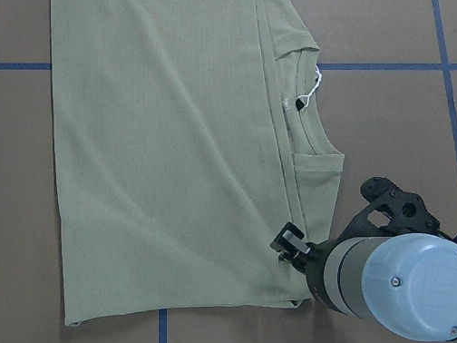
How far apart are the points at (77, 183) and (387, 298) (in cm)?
46.1
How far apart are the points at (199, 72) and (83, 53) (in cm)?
16.4
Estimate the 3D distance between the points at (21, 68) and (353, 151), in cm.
47.3
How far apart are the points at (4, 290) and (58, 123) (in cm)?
22.9
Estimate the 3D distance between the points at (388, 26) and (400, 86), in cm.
9.8
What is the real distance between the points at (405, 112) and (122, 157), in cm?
39.8
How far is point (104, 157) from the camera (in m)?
0.836
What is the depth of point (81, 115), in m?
0.855
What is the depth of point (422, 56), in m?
0.906
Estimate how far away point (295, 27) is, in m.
0.913
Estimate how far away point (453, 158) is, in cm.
85.5
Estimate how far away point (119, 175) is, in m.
0.828
